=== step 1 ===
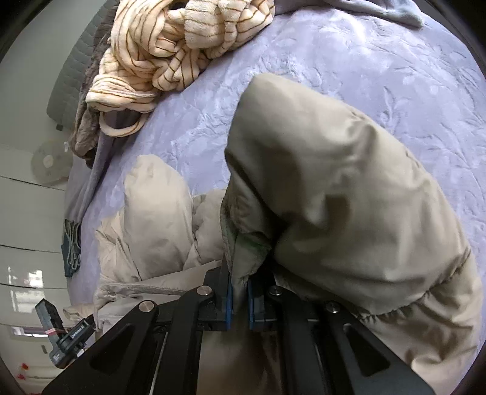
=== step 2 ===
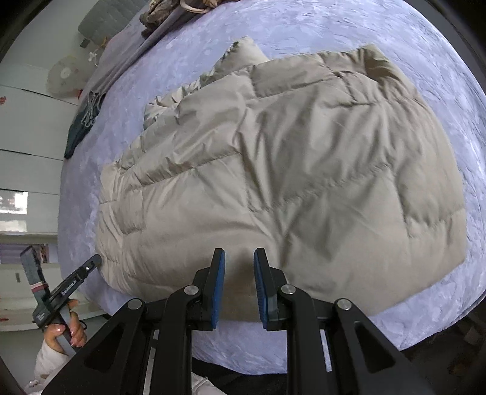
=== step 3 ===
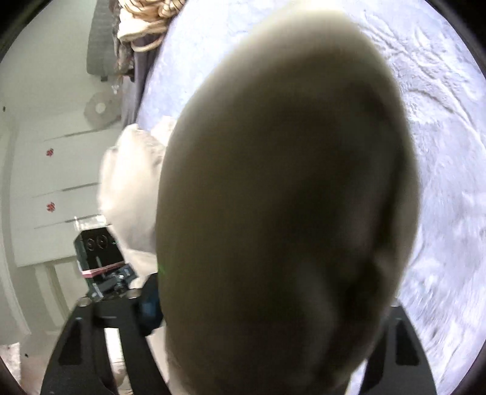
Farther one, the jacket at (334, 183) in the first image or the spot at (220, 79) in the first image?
My answer is the spot at (220, 79) in the first image.
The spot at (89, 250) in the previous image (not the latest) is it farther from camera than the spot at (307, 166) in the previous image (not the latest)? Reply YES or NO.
YES
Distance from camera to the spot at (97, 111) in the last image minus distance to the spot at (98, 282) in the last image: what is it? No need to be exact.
The gap is 128 cm.
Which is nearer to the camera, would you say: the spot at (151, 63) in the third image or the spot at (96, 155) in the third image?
The spot at (151, 63) in the third image sits closer.
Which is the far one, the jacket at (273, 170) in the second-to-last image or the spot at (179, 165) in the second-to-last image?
I think the spot at (179, 165) in the second-to-last image.
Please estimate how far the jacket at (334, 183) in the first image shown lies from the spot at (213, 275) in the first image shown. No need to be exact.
Best guess: 7 cm.
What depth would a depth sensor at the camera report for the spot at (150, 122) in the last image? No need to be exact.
Close to 46 cm.
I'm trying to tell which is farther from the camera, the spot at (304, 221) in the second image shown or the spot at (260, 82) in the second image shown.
The spot at (260, 82) in the second image shown lies farther out.
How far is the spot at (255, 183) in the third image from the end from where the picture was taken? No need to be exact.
The depth is 7 cm.
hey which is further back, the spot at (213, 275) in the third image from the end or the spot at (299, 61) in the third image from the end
The spot at (299, 61) in the third image from the end, by depth.
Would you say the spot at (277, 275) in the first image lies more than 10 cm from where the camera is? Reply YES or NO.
NO
